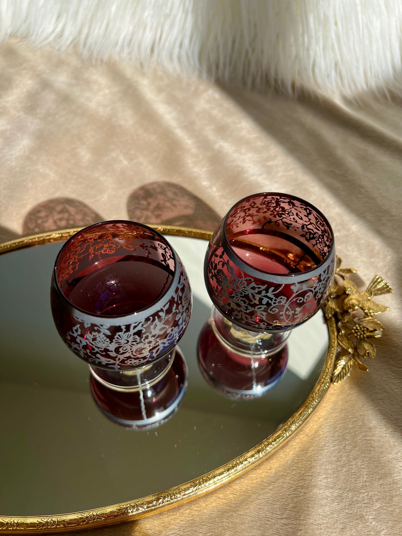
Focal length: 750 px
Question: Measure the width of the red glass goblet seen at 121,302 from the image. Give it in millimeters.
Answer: 76

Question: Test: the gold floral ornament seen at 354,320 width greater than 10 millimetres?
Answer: Yes

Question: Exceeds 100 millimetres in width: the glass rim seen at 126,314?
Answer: No

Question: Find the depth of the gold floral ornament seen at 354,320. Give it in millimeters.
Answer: 464

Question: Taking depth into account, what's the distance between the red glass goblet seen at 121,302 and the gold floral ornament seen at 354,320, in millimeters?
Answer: 146

